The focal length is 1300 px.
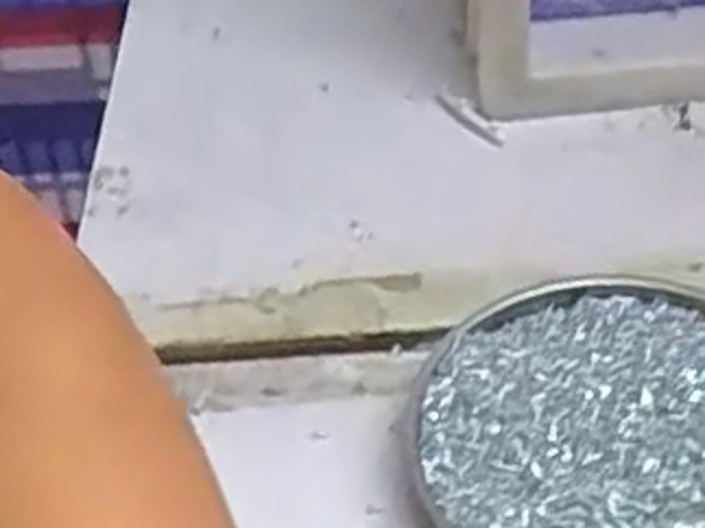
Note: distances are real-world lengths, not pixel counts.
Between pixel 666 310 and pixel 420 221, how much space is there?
0.383 feet

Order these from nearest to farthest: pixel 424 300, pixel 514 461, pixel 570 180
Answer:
pixel 514 461 < pixel 424 300 < pixel 570 180

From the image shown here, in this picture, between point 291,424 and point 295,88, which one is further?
point 295,88

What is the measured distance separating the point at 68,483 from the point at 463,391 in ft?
0.640

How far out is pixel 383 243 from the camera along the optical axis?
1.690 ft

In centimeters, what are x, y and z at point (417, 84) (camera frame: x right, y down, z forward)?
(3.0, -8.3, 59.2)

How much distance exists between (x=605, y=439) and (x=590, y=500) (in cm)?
2.5

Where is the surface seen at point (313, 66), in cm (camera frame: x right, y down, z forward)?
(-1.8, -9.3, 61.0)

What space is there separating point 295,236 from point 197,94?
121 millimetres

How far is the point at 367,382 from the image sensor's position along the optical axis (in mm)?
471

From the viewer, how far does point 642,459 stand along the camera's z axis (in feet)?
1.341

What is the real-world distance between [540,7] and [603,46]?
3.7 cm

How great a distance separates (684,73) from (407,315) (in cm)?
18.2

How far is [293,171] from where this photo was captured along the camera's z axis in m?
0.568

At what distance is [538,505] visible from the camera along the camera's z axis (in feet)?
1.313

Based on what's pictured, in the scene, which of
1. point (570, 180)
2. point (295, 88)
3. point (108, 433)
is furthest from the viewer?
point (295, 88)

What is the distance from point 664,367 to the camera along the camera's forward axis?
43.0 centimetres

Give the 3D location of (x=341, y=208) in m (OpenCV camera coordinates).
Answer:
(-0.004, -0.023, 0.538)

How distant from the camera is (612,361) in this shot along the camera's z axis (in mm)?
436

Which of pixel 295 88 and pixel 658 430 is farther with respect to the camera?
pixel 295 88

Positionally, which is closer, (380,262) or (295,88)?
(380,262)

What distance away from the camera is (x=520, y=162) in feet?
1.807

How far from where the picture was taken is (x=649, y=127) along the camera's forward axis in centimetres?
56.1
